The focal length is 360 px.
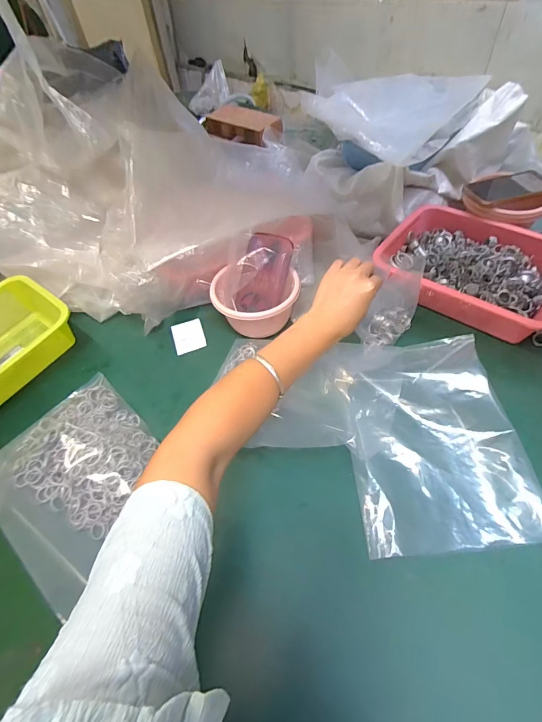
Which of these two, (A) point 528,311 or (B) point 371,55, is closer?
(A) point 528,311

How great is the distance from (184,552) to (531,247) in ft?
2.49

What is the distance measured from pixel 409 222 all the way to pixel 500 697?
682mm

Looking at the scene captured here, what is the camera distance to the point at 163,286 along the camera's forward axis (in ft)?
2.05

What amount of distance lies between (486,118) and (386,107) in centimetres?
18.5

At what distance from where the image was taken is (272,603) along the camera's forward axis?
0.42 m

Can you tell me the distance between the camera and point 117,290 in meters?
0.60

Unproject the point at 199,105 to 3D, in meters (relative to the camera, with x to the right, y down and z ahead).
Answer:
(-0.244, -0.875, 1.226)

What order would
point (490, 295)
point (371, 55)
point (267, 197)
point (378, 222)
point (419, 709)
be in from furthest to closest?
point (371, 55)
point (267, 197)
point (378, 222)
point (490, 295)
point (419, 709)

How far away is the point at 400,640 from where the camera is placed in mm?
376

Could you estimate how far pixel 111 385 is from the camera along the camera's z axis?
1.962 ft

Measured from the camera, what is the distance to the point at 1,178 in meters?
0.65

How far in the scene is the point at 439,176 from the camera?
695 mm

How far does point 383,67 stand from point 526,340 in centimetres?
193.6

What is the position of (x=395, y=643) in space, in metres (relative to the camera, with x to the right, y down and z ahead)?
(0.132, 0.299, 0.376)

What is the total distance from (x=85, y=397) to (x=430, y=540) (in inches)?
20.95

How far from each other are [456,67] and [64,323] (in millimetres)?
2038

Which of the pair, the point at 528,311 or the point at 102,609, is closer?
the point at 102,609

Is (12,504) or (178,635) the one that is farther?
(12,504)

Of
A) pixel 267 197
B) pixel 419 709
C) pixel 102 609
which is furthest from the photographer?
pixel 267 197

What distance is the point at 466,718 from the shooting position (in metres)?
0.33

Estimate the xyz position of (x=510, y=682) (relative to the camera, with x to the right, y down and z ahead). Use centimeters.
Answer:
(23.2, 31.1, 34.1)

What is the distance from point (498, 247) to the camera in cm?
64.3
